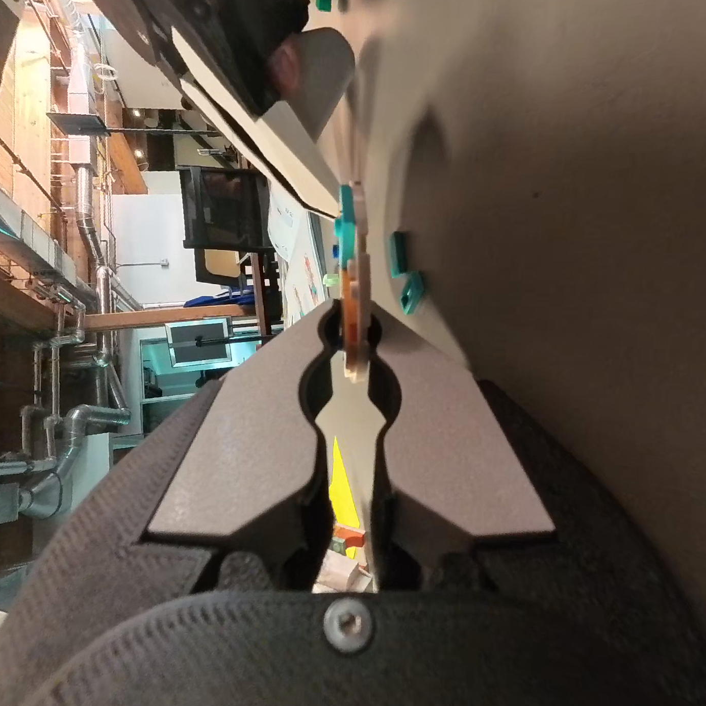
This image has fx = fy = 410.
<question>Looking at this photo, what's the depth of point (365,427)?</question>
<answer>About 9.4 in</answer>
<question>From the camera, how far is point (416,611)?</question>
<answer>About 2.0 in</answer>
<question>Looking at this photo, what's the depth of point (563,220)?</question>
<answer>About 3.0 in</answer>
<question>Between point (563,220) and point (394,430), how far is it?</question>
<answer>About 2.0 in</answer>
